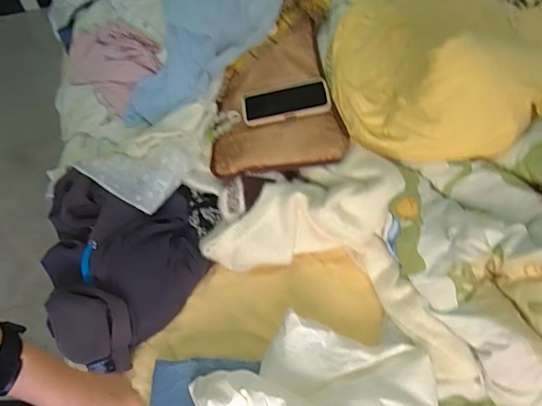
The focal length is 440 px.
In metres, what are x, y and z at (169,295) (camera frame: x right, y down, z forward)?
(-0.181, 0.166, 0.764)

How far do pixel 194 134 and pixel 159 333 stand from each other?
0.414 m

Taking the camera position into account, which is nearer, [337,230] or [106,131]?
[337,230]

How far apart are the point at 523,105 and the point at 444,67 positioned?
0.511 ft

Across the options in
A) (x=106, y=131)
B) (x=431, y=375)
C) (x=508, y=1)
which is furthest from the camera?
(x=508, y=1)

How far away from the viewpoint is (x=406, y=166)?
84.5 cm

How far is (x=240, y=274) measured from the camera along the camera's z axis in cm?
81.1

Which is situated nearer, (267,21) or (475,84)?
(475,84)

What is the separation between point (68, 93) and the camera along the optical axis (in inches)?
40.55

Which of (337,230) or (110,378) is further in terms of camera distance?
(337,230)

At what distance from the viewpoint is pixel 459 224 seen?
0.733m

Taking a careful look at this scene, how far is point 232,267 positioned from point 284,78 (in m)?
0.407

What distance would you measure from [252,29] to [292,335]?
2.160 ft

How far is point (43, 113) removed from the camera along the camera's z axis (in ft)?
5.797

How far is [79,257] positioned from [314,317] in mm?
441

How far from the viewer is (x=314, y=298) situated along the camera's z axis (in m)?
0.787

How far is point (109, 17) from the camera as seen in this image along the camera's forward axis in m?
1.083

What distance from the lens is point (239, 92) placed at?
93.2 cm

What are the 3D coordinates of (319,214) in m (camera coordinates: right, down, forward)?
(0.081, 0.019, 0.754)

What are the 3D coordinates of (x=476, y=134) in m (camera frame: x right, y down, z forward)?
(0.358, -0.118, 0.816)

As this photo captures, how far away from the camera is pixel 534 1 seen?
129.5cm

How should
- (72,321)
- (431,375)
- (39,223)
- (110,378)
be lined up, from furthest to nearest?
(39,223) > (72,321) > (431,375) > (110,378)

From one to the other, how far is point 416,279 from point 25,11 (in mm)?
2168
